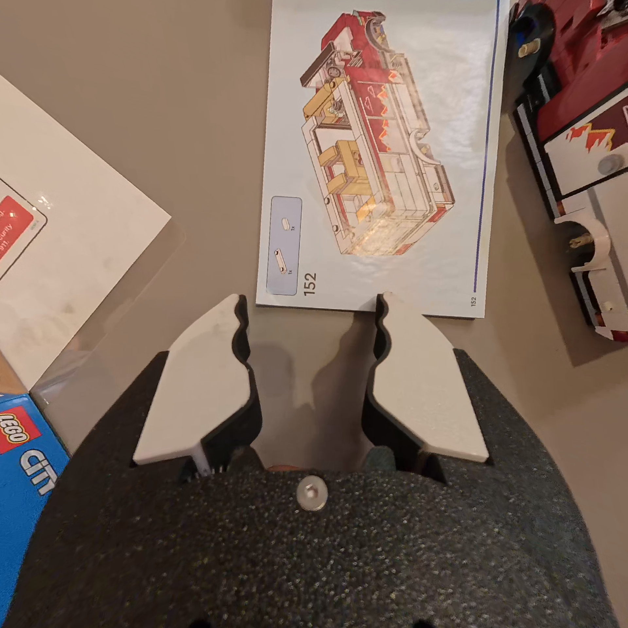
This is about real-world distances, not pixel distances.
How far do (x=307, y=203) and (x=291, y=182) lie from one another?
0.015m

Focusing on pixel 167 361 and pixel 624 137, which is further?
pixel 624 137

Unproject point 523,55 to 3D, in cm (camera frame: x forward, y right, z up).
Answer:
(14.0, 11.1, 13.7)

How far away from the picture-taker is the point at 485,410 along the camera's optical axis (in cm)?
6.9

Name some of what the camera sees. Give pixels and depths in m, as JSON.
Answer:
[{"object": "open paper instruction booklet", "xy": [374, 153], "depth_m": 0.146}]

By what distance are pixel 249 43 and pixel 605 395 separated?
0.285 meters

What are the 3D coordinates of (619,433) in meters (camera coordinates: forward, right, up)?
(0.153, 0.177, -0.070)

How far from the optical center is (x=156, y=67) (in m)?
0.147

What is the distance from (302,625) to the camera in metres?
0.036

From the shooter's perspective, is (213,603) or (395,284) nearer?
(213,603)

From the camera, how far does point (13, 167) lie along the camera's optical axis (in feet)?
0.489

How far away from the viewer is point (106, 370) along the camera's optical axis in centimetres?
15.3

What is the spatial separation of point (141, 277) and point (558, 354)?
0.802 feet

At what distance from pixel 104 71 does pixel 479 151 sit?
0.701 ft

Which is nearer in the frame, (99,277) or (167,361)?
(167,361)

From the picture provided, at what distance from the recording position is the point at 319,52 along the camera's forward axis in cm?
14.4

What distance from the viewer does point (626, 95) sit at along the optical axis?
10.3 cm

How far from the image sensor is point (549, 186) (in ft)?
0.472
